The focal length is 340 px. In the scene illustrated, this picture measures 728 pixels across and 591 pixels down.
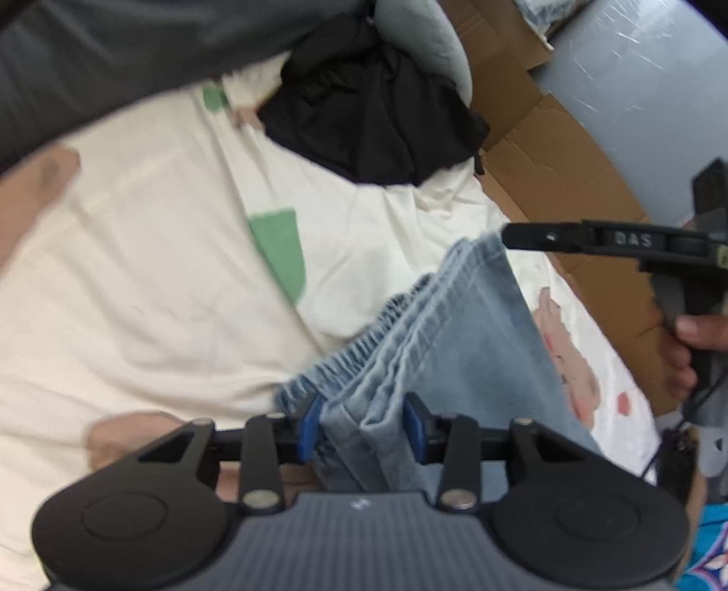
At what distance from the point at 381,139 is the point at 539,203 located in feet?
1.39

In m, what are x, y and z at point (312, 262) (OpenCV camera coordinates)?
(-0.035, -0.046, 0.250)

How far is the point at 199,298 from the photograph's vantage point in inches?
8.12

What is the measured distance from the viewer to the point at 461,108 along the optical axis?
0.34 meters

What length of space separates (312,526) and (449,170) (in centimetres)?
42.8

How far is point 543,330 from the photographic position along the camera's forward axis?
15.90 inches

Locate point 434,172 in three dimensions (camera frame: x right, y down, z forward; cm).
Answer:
(8.9, -18.0, 36.7)

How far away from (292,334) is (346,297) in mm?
54

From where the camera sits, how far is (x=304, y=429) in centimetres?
10.1

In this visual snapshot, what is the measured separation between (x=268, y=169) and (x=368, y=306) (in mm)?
149

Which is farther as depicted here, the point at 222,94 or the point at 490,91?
the point at 490,91

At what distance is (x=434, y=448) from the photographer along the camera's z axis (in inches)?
3.83

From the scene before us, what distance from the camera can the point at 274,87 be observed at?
11.96 inches

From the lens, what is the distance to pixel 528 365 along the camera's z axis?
199 mm

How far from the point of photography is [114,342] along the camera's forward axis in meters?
0.17

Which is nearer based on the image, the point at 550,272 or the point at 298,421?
the point at 298,421

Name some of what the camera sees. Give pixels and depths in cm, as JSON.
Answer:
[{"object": "bedsheet", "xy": [136, 273], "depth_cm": 19.1}]

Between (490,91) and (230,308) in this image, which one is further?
(490,91)
